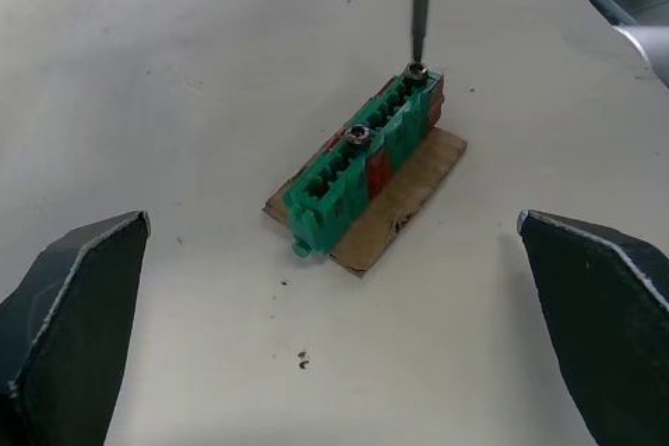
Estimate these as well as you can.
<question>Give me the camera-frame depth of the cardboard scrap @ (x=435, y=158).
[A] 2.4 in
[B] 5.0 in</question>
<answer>[B]</answer>
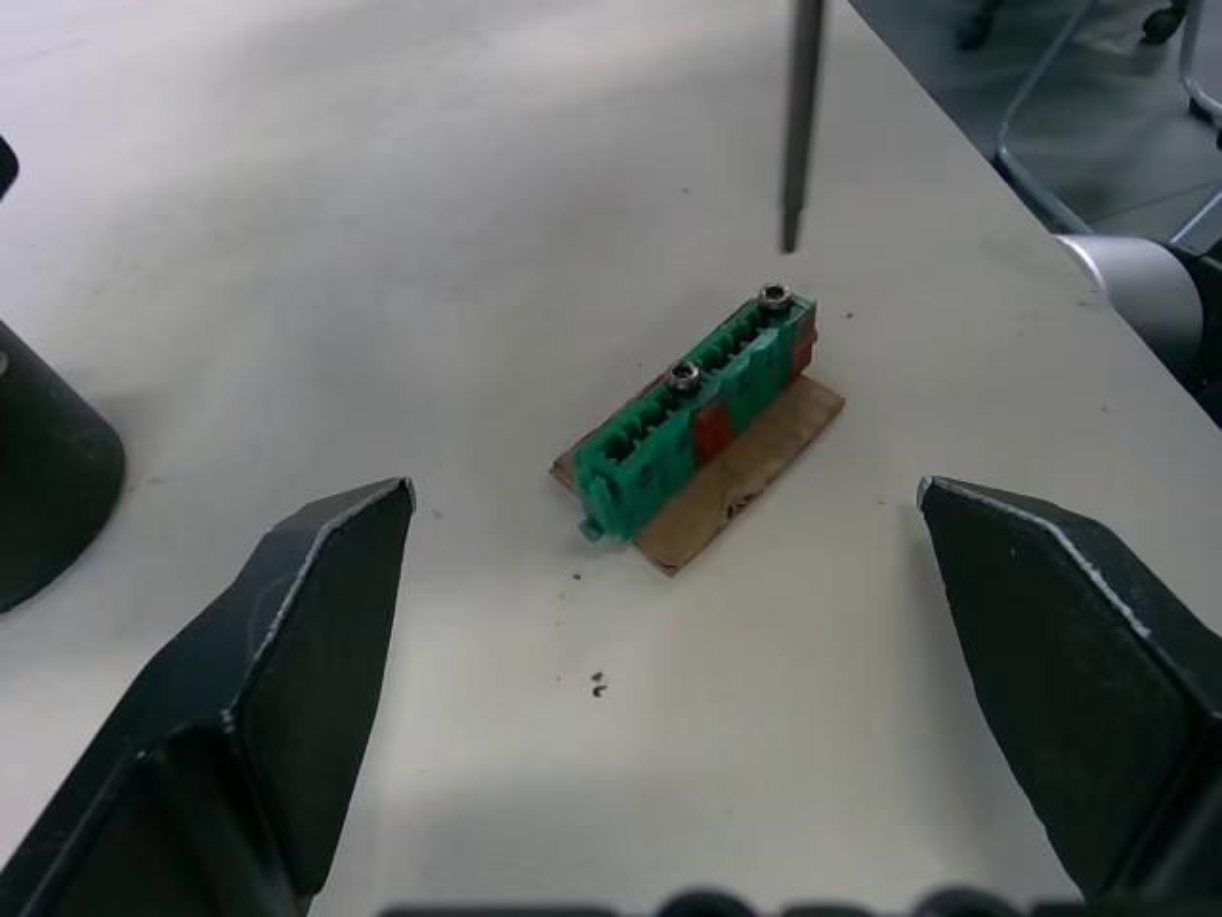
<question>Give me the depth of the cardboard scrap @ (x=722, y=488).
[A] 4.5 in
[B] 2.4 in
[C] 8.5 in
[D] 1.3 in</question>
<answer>[A]</answer>
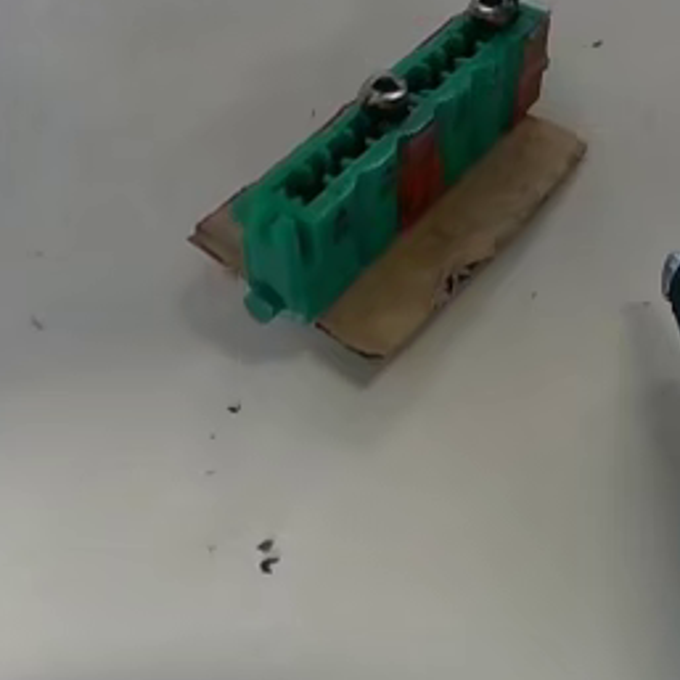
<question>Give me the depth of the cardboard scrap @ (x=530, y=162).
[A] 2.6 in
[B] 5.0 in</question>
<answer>[B]</answer>
